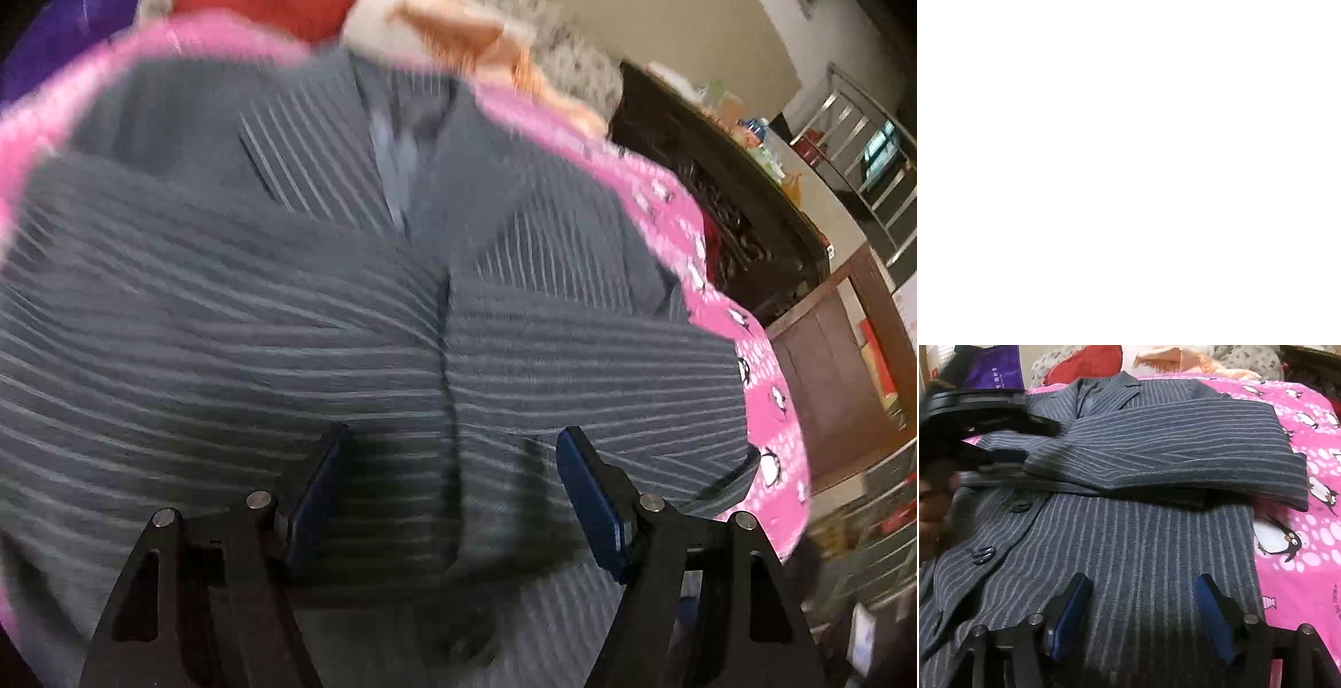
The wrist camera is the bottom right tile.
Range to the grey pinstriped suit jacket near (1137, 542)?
Approximately 14.1 centimeters.
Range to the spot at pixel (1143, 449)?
Approximately 17.9 centimeters.
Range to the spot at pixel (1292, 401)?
Approximately 29.2 centimeters.
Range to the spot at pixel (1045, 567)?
Approximately 12.8 centimeters.
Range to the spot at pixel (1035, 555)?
Approximately 13.5 centimeters.
